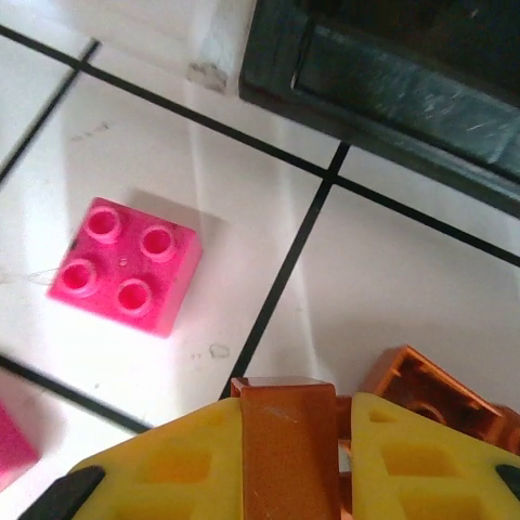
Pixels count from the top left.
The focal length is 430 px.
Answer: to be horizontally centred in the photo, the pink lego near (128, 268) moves right.
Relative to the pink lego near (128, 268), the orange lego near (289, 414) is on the right in the image.
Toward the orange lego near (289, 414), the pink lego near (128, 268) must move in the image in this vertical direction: down.
